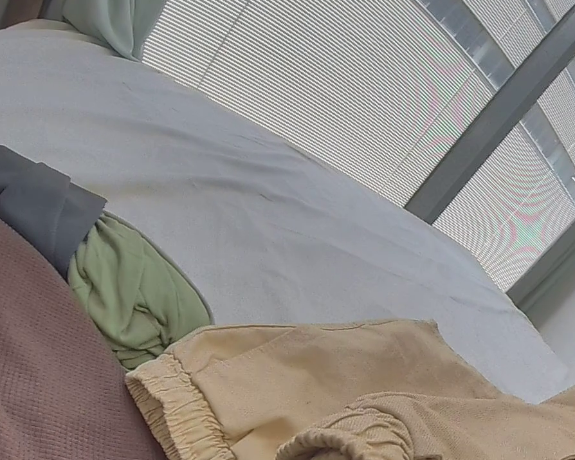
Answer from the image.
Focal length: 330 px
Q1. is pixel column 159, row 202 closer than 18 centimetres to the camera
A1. no

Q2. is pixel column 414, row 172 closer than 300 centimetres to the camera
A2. yes

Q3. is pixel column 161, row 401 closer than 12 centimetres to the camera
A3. no

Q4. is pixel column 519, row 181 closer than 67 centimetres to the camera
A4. no

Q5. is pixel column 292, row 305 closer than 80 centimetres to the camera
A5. yes

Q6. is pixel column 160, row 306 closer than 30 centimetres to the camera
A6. yes

